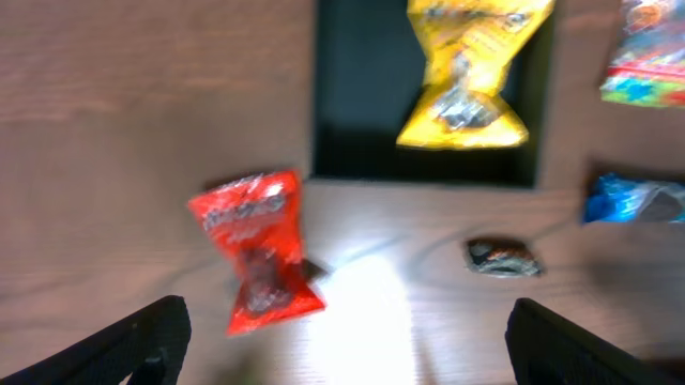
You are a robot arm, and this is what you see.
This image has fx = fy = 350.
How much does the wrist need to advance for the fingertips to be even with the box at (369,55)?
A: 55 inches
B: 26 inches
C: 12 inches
C
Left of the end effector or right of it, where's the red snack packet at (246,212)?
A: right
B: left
B
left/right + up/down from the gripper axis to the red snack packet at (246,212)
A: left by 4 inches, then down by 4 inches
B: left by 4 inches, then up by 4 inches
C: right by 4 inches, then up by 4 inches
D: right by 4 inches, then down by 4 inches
A
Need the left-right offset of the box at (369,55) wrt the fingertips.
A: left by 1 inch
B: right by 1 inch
B
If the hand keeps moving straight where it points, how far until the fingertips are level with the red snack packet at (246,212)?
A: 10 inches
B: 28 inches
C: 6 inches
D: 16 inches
A
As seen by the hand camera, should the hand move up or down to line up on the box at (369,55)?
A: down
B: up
B
